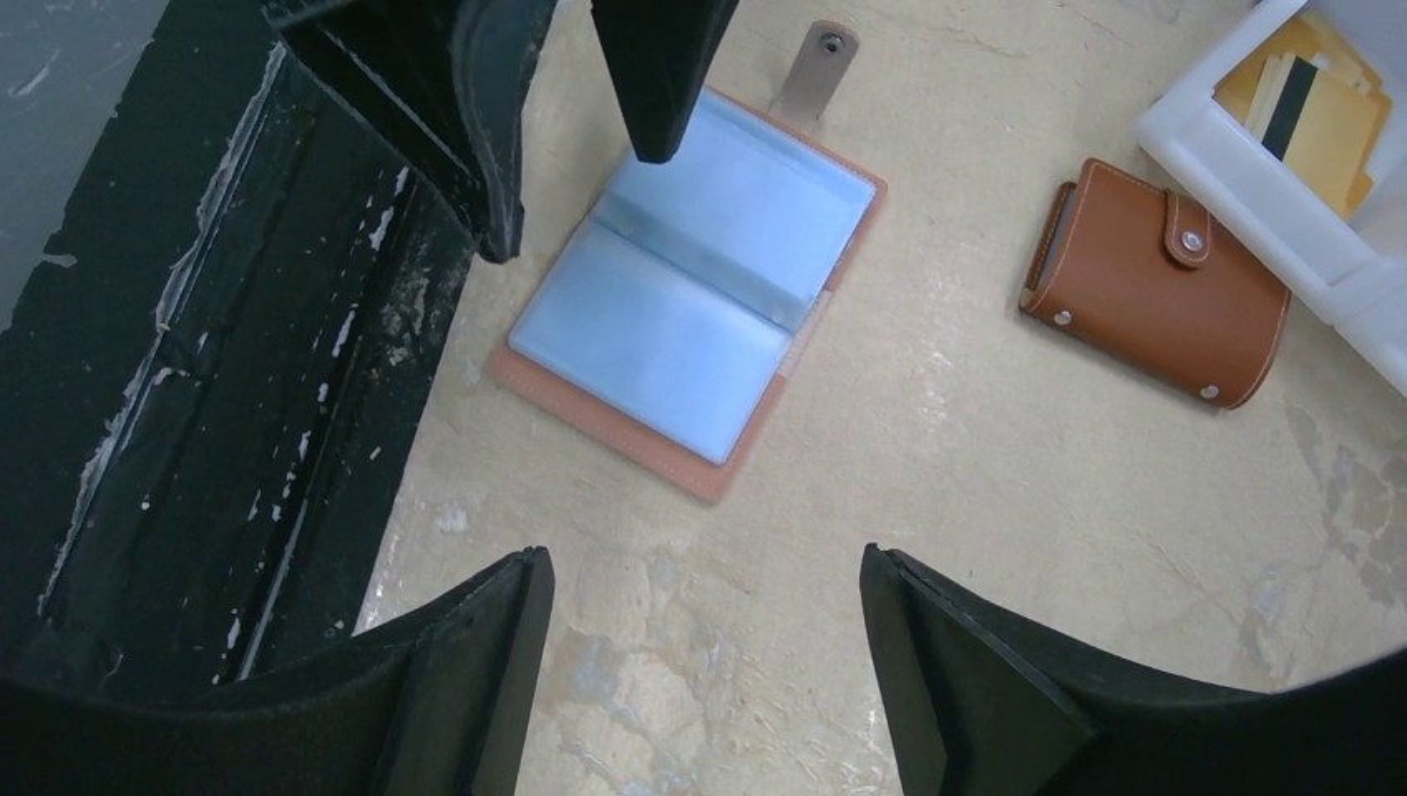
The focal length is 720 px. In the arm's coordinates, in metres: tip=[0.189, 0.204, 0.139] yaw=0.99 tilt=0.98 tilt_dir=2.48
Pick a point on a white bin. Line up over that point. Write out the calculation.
White bin: at (1341, 261)
Going straight down, the gripper lands at: (663, 582)
Offset right in the image ≈ 0.275 m
Offset up in the image ≈ 0.126 m
Image right, in the arm's axes = (cos(yaw), sin(yaw)) = (cos(0.99), sin(0.99)) = (0.549, 0.836)
Image up, in the arm's axes = (-sin(yaw), cos(yaw)) = (-0.836, 0.549)
Move = offset right · image right + offset up · image up = 0.275 · (0.549, 0.836) + 0.126 · (-0.836, 0.549) = (0.046, 0.299) m
New position = tip + move = (0.189, 0.204) + (0.046, 0.299) = (0.235, 0.503) m
Distance to move = √(0.046² + 0.299²) = 0.303 m
Lined up to begin with (within 0.02 m)? 0.303 ≥ 0.02, so no
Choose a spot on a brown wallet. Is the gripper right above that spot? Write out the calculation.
Brown wallet: at (1145, 281)
Going straight down, the gripper lands at: (663, 582)
Offset right in the image ≈ 0.202 m
Offset up in the image ≈ 0.122 m
Image right, in the arm's axes = (cos(yaw), sin(yaw)) = (cos(0.99), sin(0.99)) = (0.549, 0.836)
Image up, in the arm's axes = (-sin(yaw), cos(yaw)) = (-0.836, 0.549)
Move = offset right · image right + offset up · image up = 0.202 · (0.549, 0.836) + 0.122 · (-0.836, 0.549) = (0.009, 0.236) m
New position = tip + move = (0.189, 0.204) + (0.009, 0.236) = (0.198, 0.440) m
Distance to move = √(0.009² + 0.236²) = 0.236 m
Lined up (within 0.02 m)? 0.236 ≥ 0.02, so no
